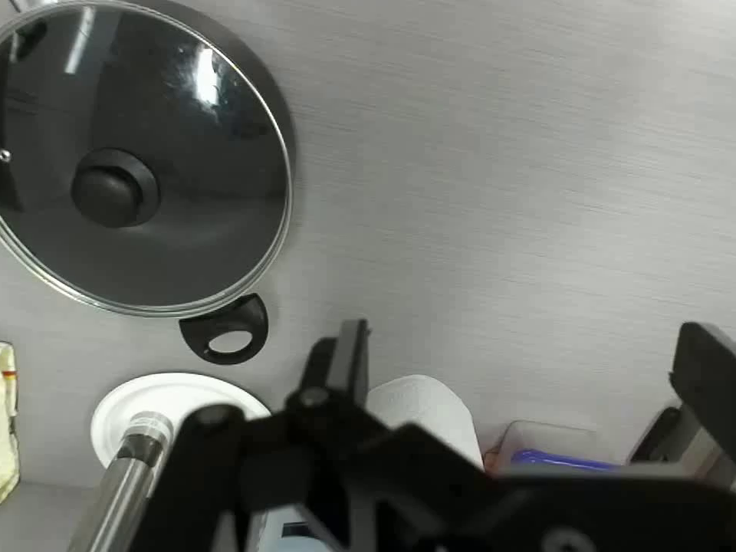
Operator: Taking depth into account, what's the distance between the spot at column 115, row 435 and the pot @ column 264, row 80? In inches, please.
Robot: roughly 19.3 inches
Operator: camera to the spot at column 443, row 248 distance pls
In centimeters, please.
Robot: roughly 59.1 centimeters
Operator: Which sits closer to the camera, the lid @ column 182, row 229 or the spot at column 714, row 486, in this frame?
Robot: the spot at column 714, row 486
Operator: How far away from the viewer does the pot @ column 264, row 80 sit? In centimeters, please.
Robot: roughly 46.0 centimeters
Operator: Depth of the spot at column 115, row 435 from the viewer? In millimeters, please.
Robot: roughly 717 millimeters
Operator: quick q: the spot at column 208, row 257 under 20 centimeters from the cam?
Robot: no
